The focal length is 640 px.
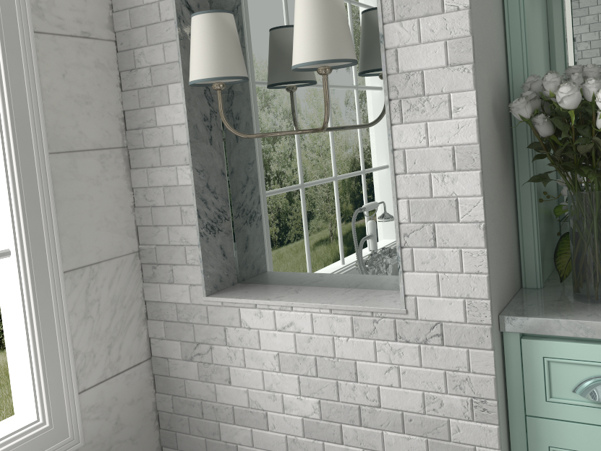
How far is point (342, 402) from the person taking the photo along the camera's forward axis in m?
1.94

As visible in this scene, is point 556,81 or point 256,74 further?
point 256,74

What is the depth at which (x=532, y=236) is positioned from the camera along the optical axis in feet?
6.32

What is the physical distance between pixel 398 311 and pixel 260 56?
3.08 feet

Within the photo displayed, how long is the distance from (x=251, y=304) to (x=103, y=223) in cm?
56

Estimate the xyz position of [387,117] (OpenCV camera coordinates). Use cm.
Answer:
(23, -29, 171)

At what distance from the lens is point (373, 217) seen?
1.98m

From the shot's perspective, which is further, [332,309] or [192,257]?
[192,257]

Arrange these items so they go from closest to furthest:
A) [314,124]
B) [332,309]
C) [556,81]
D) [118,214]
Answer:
1. [556,81]
2. [332,309]
3. [314,124]
4. [118,214]

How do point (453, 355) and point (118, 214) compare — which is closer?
point (453, 355)

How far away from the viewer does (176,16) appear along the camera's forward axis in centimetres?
200

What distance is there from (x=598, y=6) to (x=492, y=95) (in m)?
0.71

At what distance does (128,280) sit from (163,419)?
523 millimetres

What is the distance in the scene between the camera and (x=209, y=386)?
219cm

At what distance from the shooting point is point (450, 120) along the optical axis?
1.63 m

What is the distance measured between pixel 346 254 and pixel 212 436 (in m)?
0.78

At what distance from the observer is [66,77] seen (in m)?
1.98

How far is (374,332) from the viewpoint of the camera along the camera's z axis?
1839 millimetres

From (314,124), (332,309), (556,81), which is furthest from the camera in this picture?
(314,124)

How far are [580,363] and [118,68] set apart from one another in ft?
5.52

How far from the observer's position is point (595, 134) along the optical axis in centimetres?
164

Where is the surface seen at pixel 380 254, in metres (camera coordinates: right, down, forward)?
(0.25, 0.09, 1.99)

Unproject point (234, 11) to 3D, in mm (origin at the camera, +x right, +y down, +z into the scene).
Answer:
(-221, -716, 2109)
